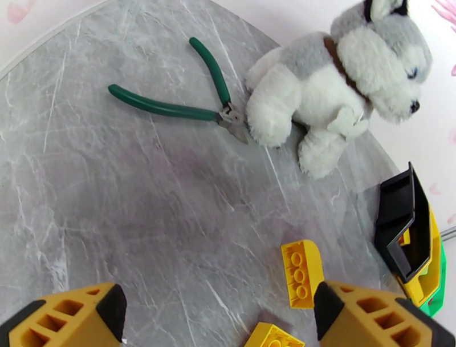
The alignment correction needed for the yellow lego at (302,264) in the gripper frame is 7.0 cm to the right and 7.1 cm down.
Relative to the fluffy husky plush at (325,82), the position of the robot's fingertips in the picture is lower.
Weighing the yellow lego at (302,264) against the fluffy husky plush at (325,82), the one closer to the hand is the yellow lego.
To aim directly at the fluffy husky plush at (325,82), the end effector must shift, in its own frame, up.
